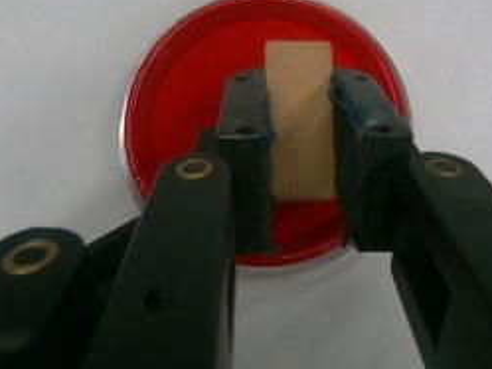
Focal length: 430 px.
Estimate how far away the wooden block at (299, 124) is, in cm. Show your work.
Real size ~ 3.7 cm
Opposite edges: (297, 41), (302, 199)
Apparent size = sqrt((302 - 297)**2 + (199 - 41)**2) = 158 px
Distance = focal length * real size / apparent size = 430 * 3.7 / 158 = 10.1 cm
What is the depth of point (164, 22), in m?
0.14
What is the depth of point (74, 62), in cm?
13.5
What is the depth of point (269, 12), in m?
0.12
